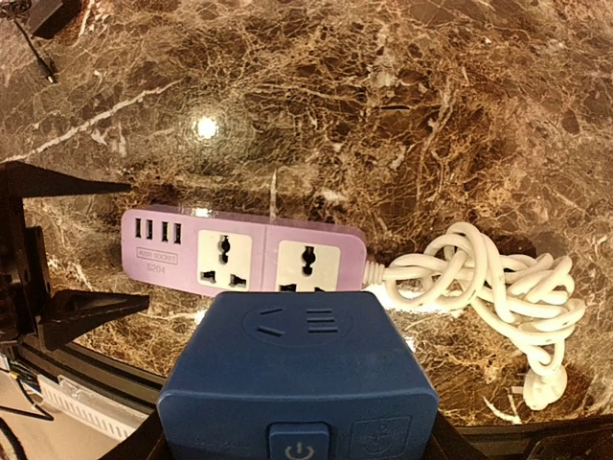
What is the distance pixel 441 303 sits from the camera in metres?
0.172

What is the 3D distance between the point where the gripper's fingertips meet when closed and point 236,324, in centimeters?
3.2

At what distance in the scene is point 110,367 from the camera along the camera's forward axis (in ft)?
0.881

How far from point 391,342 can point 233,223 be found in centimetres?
12.7

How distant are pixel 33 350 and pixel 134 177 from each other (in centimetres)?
28.8

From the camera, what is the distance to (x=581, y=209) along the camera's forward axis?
0.169 m

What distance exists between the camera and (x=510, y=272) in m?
0.164

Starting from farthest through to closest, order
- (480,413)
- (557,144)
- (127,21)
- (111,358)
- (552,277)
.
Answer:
(111,358)
(127,21)
(557,144)
(552,277)
(480,413)

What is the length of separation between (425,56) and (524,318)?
0.168m

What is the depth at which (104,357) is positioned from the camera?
0.268 m

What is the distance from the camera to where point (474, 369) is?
7.98 inches

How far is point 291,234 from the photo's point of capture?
17.8cm

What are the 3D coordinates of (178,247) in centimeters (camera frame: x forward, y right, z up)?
(19.3, -7.3, -1.0)

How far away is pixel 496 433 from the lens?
5.7 cm

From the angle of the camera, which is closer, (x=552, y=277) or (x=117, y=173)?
(x=552, y=277)

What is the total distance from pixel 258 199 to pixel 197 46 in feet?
0.388

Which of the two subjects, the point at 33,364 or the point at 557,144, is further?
the point at 33,364

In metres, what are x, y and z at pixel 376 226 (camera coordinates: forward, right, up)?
(0.199, 0.049, 0.003)

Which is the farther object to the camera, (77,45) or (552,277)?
(77,45)

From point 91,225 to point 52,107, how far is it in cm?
12.2

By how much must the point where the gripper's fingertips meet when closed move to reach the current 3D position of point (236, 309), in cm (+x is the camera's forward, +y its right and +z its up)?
(0.5, -1.9, 2.8)

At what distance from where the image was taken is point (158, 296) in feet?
0.786

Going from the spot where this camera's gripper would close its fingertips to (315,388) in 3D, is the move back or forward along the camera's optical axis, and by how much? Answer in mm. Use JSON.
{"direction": "back", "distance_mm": 32}

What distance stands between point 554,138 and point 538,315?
116mm

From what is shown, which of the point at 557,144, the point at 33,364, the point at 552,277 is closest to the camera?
the point at 552,277

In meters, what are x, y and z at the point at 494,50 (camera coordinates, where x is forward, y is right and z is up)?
(0.163, 0.127, 0.116)

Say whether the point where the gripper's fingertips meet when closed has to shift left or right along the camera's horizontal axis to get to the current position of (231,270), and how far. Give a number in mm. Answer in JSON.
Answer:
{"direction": "left", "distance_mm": 39}
